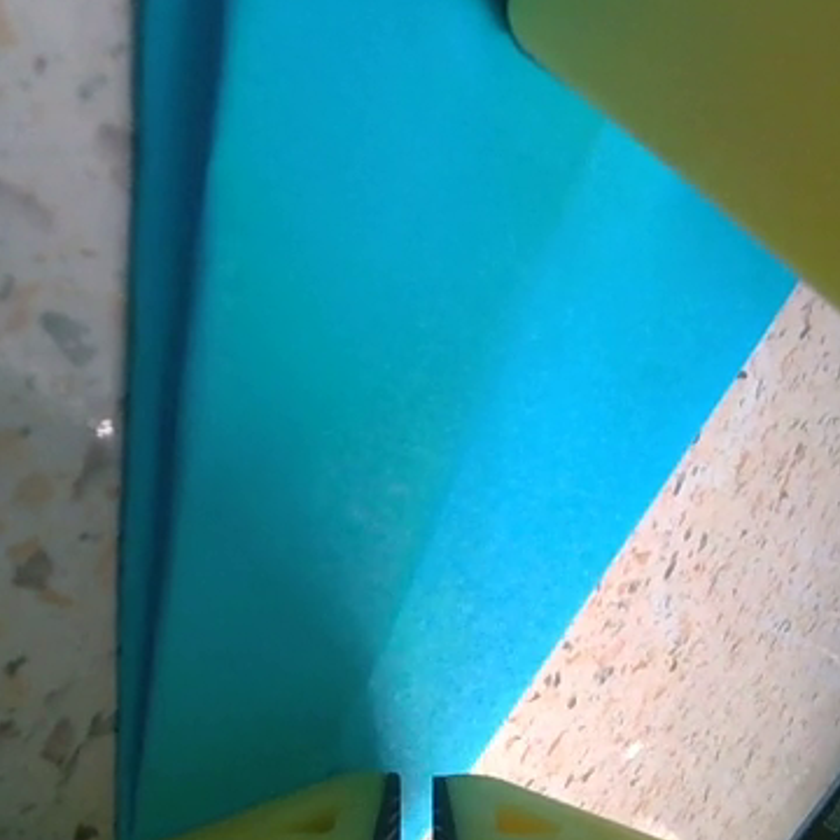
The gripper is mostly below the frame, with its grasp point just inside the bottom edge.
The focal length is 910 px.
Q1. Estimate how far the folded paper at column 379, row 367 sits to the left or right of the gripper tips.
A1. left by 3 millimeters

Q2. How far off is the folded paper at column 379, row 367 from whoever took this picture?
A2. 71 millimeters

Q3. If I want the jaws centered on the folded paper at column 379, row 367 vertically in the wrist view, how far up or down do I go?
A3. up by 49 millimeters

